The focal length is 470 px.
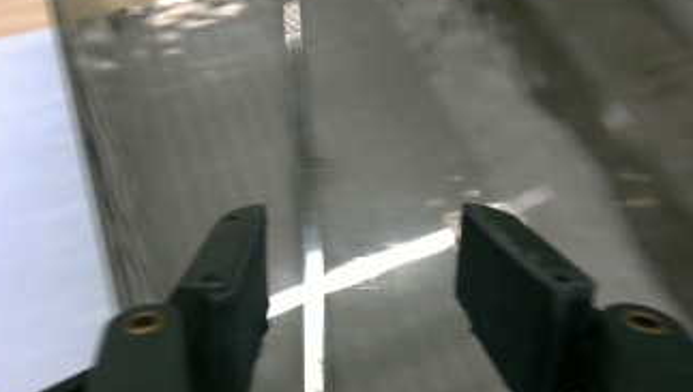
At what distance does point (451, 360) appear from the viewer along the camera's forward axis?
0.600 feet

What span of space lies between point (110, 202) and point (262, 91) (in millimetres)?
112

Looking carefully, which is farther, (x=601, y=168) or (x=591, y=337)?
(x=601, y=168)

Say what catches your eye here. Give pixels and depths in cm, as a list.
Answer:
- thin metal rod (305,166): 21.6 cm

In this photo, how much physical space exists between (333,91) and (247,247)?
16.6 centimetres

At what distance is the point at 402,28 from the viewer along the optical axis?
0.259 m

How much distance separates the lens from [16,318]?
174 millimetres

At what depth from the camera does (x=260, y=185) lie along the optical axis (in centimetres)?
20.9

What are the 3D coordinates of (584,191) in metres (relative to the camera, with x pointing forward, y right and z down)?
(0.225, 0.112, -0.002)

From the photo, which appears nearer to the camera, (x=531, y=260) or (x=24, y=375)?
(x=531, y=260)

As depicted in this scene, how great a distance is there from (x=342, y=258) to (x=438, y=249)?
42 millimetres

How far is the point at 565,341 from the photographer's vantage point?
71 mm

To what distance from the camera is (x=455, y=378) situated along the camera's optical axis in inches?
7.10

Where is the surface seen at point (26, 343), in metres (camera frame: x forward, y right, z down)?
(0.170, -0.122, 0.057)

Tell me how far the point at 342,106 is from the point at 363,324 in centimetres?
10.8

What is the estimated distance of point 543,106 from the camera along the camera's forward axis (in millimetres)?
244

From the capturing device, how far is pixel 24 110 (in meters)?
0.216

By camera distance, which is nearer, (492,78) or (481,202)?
(481,202)
